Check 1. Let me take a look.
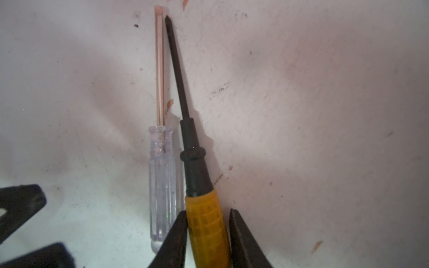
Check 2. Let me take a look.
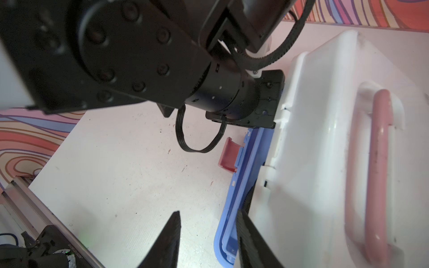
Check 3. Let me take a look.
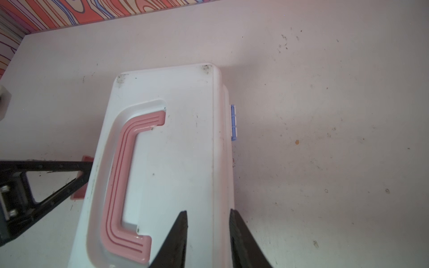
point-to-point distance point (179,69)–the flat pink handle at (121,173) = 13.1 centimetres.
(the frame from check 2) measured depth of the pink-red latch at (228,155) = 23.6 centimetres.
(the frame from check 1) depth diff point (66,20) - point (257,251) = 5.2 centimetres.
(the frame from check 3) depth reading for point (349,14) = 32.1 centimetres.
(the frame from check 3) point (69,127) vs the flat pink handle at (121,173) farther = Point (69,127).
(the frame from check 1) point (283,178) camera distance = 9.1 centimetres.
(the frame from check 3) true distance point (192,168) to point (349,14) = 45.6 centimetres.
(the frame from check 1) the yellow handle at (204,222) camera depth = 8.0 centimetres.
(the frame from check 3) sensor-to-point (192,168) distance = 14.4 centimetres.
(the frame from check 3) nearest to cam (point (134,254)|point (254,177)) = Point (134,254).
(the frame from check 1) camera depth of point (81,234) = 11.6 centimetres.
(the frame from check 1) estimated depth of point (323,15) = 8.6 centimetres.
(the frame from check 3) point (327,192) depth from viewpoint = 22.2 centimetres.
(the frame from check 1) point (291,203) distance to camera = 9.1 centimetres.
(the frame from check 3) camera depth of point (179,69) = 18.0 centimetres.
